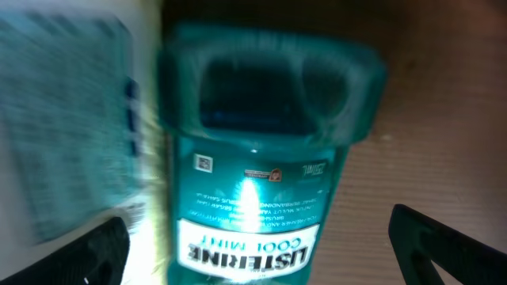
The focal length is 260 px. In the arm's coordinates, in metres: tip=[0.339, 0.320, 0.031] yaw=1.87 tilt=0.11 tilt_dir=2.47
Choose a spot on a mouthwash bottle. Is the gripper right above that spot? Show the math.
Mouthwash bottle: pixel (253, 182)
Where the gripper would land: (250, 230)
Error right in the image ≈ 0.001 m
Error up in the image ≈ 0.021 m
Image right, in the arm's axes = (cos(yaw), sin(yaw)) = (cos(1.87), sin(1.87)) = (-0.295, 0.956)
Image up, in the arm's axes = (-sin(yaw), cos(yaw)) = (-0.956, -0.295)
Move = error right * image right + error up * image up = 0.001 * (-0.295, 0.956) + 0.021 * (-0.956, -0.295) = (-0.020, -0.005) m
New position = tip + move = (0.339, 0.320) + (-0.020, -0.005) = (0.319, 0.315) m
Distance to move = sqrt((-0.020)^2 + (-0.005)^2) = 0.021 m
Lined up (within 0.02 m)? 0.021 >= 0.02, so no
